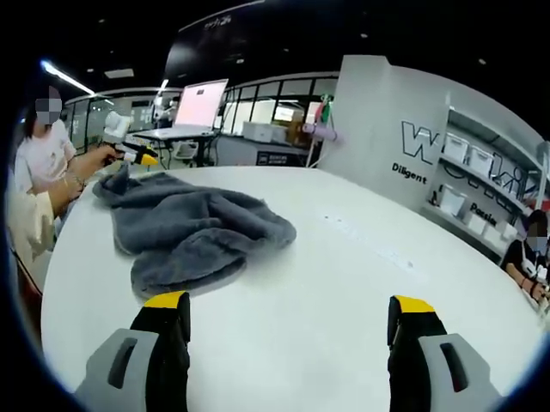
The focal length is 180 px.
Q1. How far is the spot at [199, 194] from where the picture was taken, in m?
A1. 0.262

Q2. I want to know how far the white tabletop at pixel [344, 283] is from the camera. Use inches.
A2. 9.3

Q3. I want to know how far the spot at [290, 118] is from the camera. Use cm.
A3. 399.9

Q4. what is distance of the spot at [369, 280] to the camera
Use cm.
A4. 25.0

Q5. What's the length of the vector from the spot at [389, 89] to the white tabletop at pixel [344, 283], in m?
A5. 2.873

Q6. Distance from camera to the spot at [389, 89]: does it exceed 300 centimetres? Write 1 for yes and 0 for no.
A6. 0

